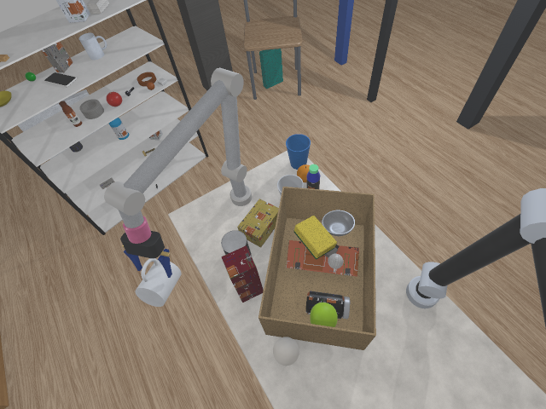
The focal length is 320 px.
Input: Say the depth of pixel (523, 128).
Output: approximately 90.5 inches
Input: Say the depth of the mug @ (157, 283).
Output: approximately 33.4 inches
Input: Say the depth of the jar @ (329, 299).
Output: approximately 33.2 inches
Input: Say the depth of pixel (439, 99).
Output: approximately 100.2 inches
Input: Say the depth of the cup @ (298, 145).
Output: approximately 46.3 inches
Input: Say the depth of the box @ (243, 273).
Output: approximately 30.7 inches
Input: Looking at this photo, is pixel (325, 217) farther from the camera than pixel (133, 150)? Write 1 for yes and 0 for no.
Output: 0
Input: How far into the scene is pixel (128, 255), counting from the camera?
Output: approximately 32.1 inches
